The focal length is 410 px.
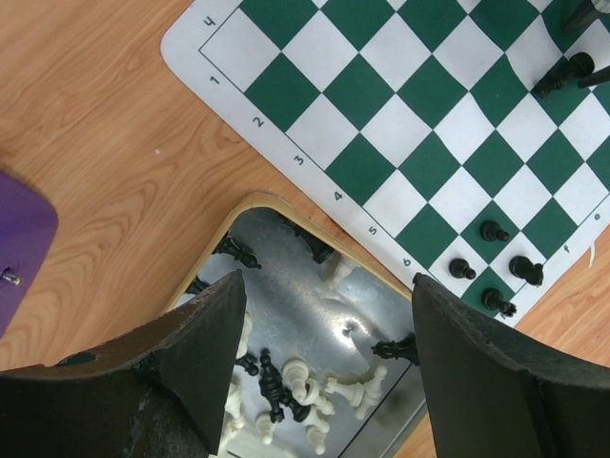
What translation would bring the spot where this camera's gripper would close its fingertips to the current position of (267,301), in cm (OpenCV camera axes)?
(-3.5, 3.4, 15.2)

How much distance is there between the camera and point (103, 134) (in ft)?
0.890

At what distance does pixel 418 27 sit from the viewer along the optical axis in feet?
0.909

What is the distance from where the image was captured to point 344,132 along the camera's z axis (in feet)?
0.936

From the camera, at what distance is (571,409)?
0.050 metres

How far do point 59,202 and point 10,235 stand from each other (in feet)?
0.162

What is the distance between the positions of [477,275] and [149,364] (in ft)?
0.964

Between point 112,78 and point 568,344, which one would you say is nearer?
point 112,78

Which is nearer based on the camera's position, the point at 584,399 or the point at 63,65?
the point at 584,399

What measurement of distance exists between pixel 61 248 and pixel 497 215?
31.1 centimetres

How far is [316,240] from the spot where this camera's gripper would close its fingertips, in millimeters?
134

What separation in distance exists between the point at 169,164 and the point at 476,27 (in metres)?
0.231

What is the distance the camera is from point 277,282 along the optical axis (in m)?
0.299

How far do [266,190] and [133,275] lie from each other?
10.8 centimetres

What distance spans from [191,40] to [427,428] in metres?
0.346

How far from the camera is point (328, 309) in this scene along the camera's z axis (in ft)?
1.003

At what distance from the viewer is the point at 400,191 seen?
0.974 ft

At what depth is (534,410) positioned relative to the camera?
5.9 cm

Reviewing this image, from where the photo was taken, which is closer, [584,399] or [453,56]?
[584,399]

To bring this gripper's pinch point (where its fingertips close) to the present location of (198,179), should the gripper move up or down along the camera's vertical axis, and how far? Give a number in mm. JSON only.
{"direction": "up", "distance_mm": 52}

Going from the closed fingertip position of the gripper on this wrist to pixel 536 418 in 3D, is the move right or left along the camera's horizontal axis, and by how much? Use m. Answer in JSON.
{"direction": "right", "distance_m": 0.025}

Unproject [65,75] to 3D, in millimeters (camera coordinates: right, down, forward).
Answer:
(-147, -94, 263)

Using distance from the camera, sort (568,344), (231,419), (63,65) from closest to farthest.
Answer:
(63,65)
(231,419)
(568,344)

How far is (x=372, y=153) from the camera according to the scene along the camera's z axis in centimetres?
29.0

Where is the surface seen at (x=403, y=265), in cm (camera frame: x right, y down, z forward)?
(7.5, 2.8, 30.7)

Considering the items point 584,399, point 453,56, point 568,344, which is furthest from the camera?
point 568,344

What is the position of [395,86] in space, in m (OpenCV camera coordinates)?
(0.063, -0.099, 0.283)
